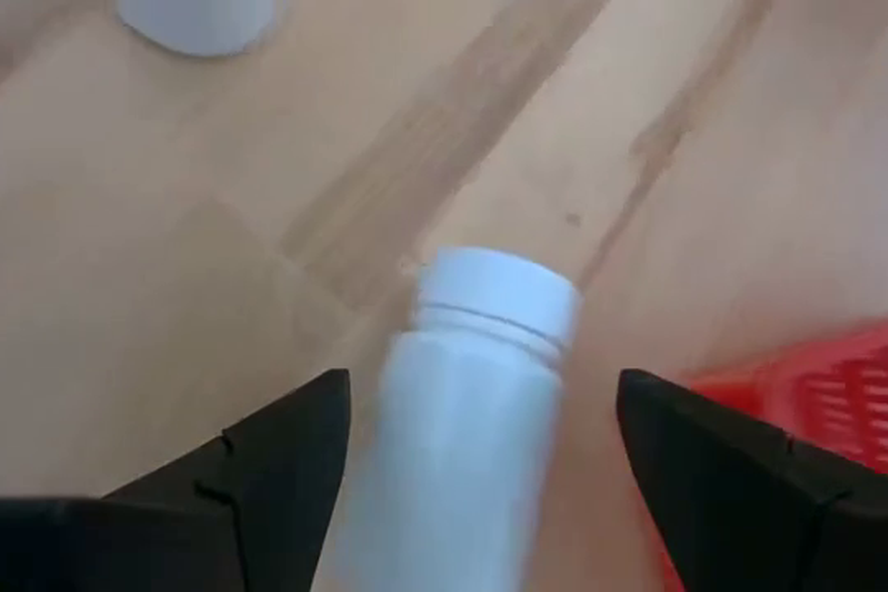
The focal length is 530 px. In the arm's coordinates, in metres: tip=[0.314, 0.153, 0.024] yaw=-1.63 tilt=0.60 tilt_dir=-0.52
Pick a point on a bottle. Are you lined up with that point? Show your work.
Bottle: at (448, 479)
Spot straight below the gripper: (481, 390)
Offset right in the image ≈ -0.007 m
Offset up in the image ≈ -0.017 m
Image right, in the arm's axes = (cos(yaw), sin(yaw)) = (cos(-1.63), sin(-1.63)) = (-0.059, -0.998)
Image up, in the arm's axes = (-sin(yaw), cos(yaw)) = (0.998, -0.059)
Move = offset right · image right + offset up · image up = -0.007 · (-0.059, -0.998) + (-0.017) · (0.998, -0.059) = (-0.017, 0.008) m
Goal = tip + move = (0.314, 0.153) + (-0.017, 0.008) = (0.297, 0.161) m
Length of the move = √((-0.017)² + 0.008²) = 0.019 m
Lined up (within 0.02 m)? 0.019 < 0.02, so yes
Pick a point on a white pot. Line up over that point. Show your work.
White pot: at (203, 27)
Spot straight below the gripper: (481, 390)
Offset right in the image ≈ -0.062 m
Offset up in the image ≈ 0.088 m
Image right, in the arm's axes = (cos(yaw), sin(yaw)) = (cos(-1.63), sin(-1.63)) = (-0.059, -0.998)
Image up, in the arm's axes = (-sin(yaw), cos(yaw)) = (0.998, -0.059)
Move = offset right · image right + offset up · image up = -0.062 · (-0.059, -0.998) + 0.088 · (0.998, -0.059) = (0.091, 0.057) m
Goal = tip + move = (0.314, 0.153) + (0.091, 0.057) = (0.405, 0.210) m
Length of the move = √(0.091² + 0.057²) = 0.107 m
Already lined up (within 0.02 m)? 0.107 ≥ 0.02, so no
